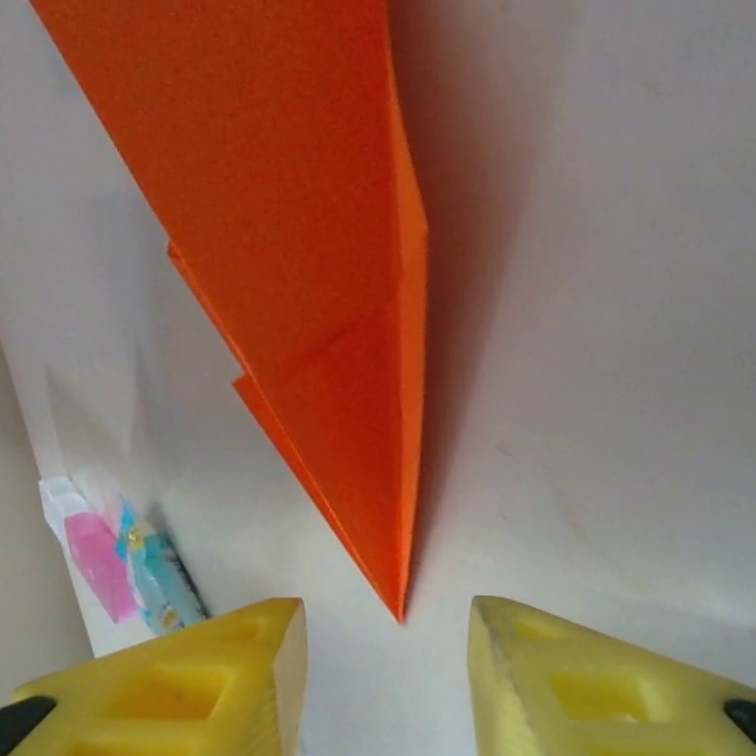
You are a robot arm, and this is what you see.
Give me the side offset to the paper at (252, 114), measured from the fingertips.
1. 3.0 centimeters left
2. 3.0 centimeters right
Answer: 1
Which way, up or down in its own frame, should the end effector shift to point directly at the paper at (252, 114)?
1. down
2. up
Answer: 2
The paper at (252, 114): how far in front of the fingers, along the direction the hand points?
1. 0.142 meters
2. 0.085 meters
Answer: 2
